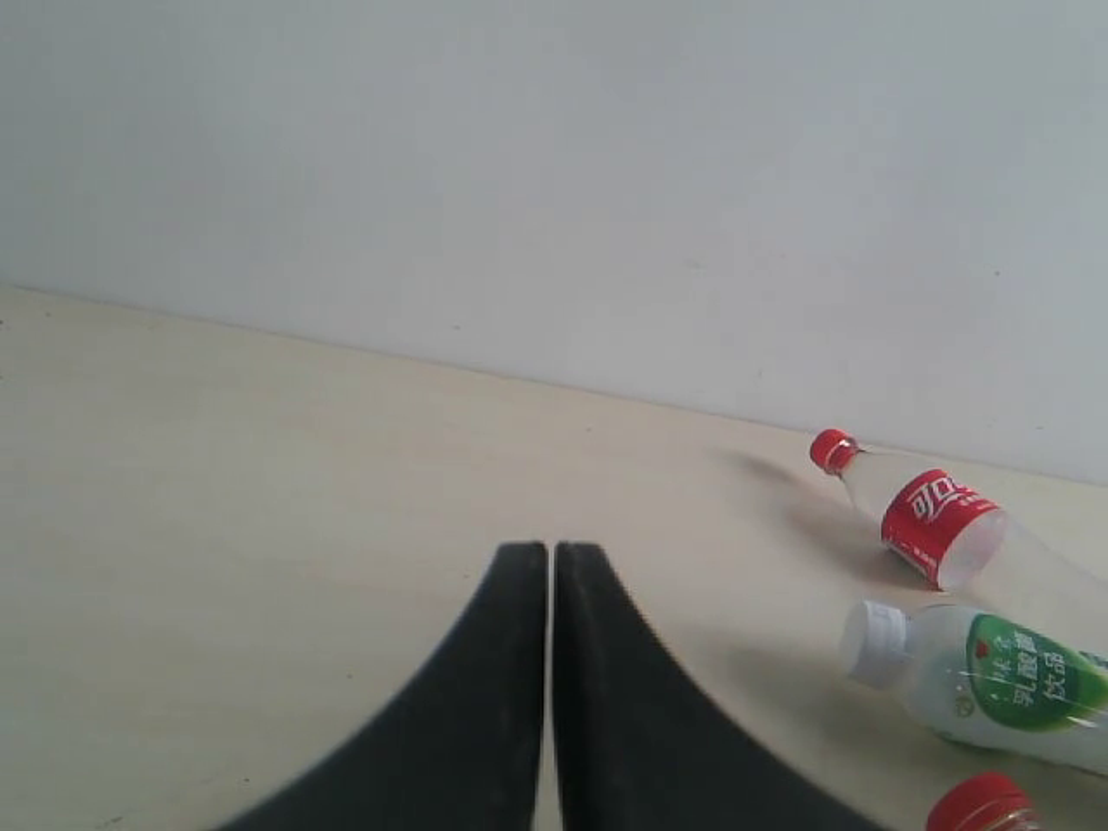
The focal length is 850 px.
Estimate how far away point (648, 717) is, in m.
0.07
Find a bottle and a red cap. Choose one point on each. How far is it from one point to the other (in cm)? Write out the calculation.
Bottle: at (972, 674), depth ≈ 38.0 cm
Red cap: at (833, 449), depth ≈ 61.5 cm
Gap in the image plane ≈ 8.1 cm
Depth gap = 61.5 - 38.0 = 23.5 cm
Distance = √(gap in the image plane² + depth gap²) = √(8.1² + 23.5²) = 24.9 cm
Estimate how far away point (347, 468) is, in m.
0.53
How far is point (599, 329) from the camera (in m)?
0.69
